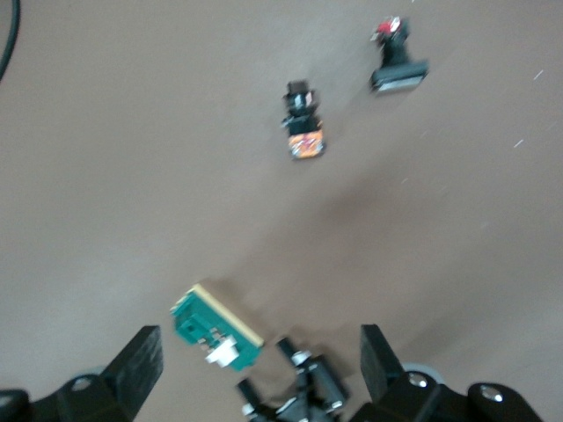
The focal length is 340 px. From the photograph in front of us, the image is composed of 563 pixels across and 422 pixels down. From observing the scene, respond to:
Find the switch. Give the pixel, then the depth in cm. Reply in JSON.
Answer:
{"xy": [215, 330], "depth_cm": 41.6}

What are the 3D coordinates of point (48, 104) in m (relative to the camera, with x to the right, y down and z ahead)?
(-0.273, -0.126, 0.392)

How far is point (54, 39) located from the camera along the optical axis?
372mm

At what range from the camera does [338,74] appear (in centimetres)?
35.1

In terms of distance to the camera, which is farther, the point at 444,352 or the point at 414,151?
the point at 444,352

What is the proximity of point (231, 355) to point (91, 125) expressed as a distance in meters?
0.324

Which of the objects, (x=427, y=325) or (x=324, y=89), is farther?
(x=427, y=325)

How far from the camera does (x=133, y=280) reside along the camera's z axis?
0.444 metres

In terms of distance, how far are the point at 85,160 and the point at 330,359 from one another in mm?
395

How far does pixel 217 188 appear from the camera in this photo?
398mm

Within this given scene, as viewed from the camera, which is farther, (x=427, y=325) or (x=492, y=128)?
(x=427, y=325)

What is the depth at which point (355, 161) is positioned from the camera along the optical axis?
1.223 feet

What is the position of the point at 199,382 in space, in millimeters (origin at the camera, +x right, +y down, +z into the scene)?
(-120, 243, 481)

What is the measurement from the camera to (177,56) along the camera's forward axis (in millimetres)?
363

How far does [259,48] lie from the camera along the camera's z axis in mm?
352

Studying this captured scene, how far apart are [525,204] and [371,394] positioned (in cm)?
33.9

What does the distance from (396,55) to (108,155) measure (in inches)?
13.16

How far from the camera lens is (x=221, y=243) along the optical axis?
1.366 feet
